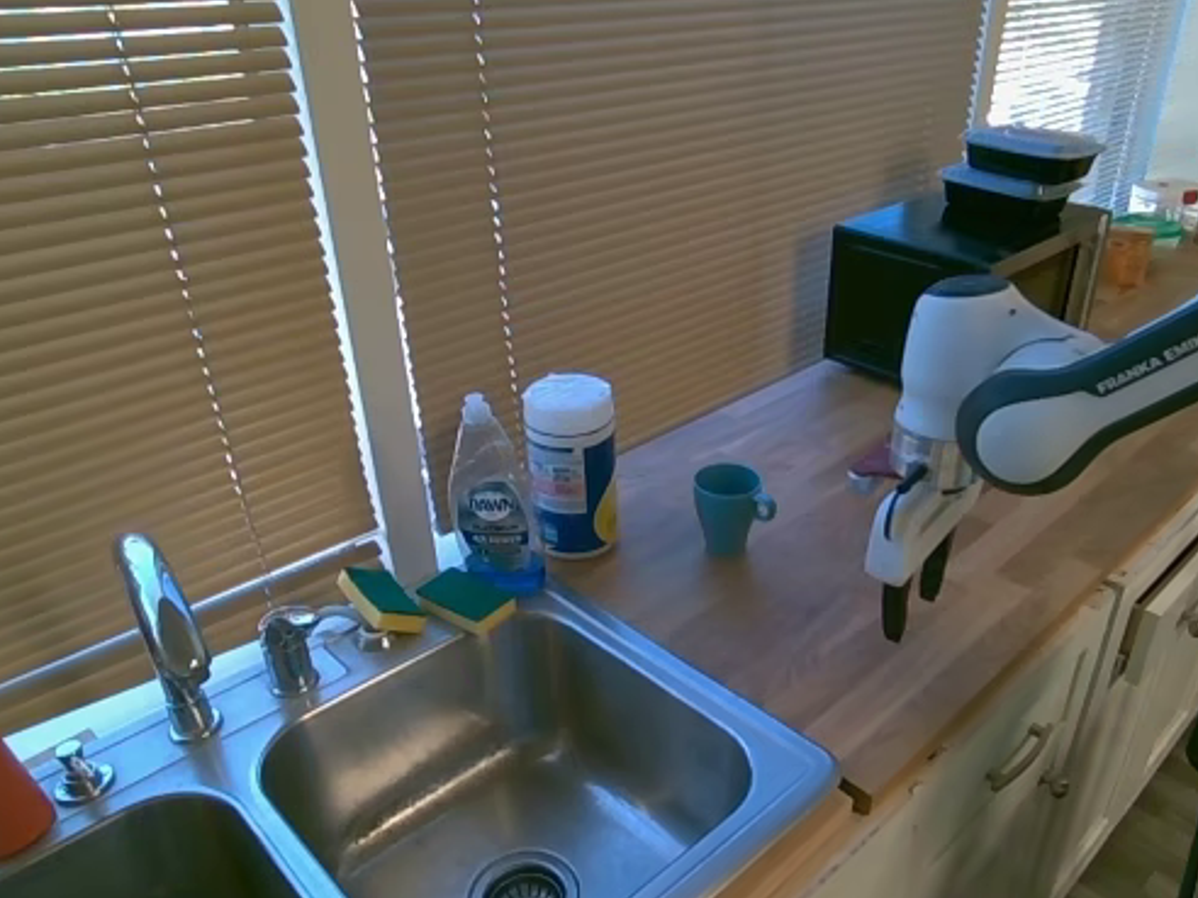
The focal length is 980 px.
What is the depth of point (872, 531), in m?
0.868
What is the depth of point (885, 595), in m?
0.938
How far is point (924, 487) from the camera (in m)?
0.879
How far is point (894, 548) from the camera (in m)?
0.859
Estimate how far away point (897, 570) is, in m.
0.865
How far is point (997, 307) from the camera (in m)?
0.799
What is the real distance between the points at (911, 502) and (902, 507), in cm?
1.1
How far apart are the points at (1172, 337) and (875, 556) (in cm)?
30.5
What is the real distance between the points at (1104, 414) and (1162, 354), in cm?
5.6
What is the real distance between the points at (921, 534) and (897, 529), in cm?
4.3
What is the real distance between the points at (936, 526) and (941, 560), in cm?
9.9
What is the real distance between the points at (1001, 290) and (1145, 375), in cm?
15.9
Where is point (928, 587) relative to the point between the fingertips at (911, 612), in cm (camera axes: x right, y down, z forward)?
2.4, -2.3, 2.3
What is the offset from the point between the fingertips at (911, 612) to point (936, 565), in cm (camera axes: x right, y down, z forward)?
2.7, -4.6, 0.6
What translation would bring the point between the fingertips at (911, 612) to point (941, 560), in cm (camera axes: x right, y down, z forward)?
3.0, -5.2, 0.1
